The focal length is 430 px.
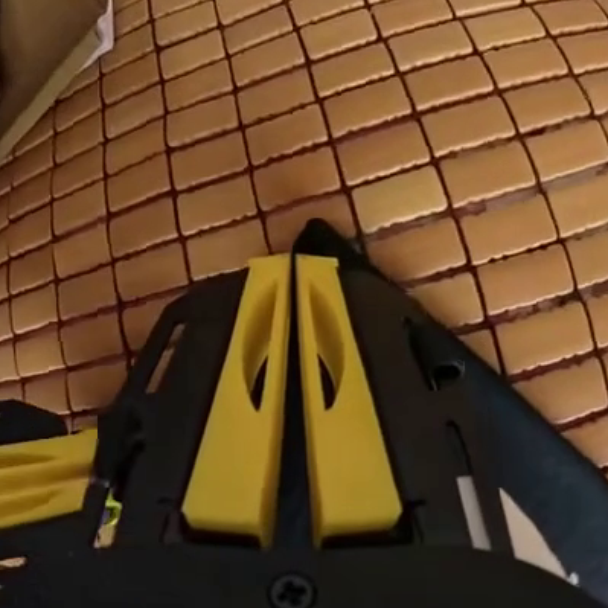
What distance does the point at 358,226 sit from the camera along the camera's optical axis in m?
0.142

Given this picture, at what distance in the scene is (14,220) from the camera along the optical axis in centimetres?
17.9

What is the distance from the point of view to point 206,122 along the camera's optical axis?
16.0cm

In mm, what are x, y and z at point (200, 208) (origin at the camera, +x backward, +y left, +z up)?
(-156, 39, 36)

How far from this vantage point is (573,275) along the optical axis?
0.123 metres

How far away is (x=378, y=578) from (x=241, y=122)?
0.155 metres

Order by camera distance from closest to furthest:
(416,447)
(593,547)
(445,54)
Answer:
(416,447) < (593,547) < (445,54)

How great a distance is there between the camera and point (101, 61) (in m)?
0.180

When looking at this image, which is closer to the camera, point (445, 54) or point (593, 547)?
point (593, 547)

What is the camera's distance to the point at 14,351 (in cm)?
16.8

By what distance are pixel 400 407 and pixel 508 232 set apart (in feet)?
0.271

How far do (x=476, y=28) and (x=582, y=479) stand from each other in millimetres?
166

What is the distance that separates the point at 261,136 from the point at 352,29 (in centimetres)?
6.0

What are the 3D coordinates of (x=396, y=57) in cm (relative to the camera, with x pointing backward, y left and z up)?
(-14.5, -3.7, 9.4)

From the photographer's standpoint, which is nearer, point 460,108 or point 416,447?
point 416,447

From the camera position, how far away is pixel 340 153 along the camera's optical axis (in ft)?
0.479

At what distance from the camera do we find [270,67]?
0.157 meters

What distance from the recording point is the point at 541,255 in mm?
126

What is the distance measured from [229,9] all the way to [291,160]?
8.9 centimetres

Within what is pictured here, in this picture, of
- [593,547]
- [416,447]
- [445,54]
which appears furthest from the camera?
[445,54]

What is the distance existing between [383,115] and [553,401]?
113 mm

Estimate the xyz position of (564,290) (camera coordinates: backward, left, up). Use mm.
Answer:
(-124, -84, 3)

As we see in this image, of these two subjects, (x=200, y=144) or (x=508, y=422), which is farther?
(x=200, y=144)
